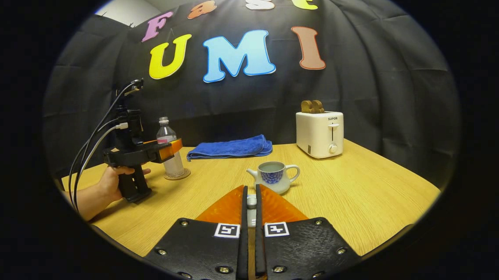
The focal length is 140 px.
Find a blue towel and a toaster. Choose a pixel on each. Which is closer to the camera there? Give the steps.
Blue towel: pixel (231, 147), depth ≈ 56.9 cm
Toaster: pixel (319, 133), depth ≈ 40.5 cm
Compare the depths: 40.5 < 56.9
Answer: toaster
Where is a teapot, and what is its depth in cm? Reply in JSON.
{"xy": [274, 175], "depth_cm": 26.4}
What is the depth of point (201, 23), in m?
0.59
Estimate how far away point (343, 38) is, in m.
0.54
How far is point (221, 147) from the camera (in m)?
0.58
